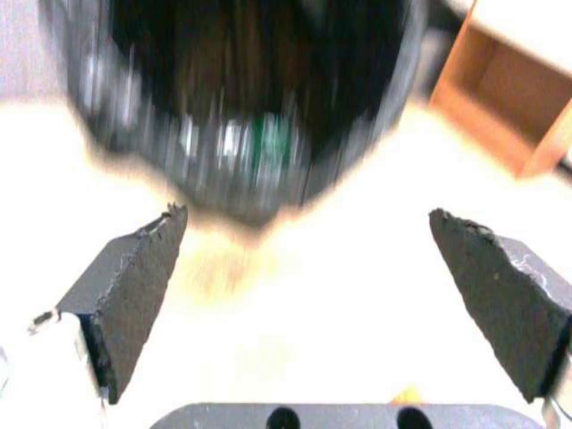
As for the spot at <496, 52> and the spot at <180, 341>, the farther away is the spot at <496, 52>.
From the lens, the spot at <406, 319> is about 49.2 cm away.
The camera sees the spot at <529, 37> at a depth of 89.2 cm.
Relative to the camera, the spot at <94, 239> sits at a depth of 43.1 cm.
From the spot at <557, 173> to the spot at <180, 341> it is 131.7 cm.
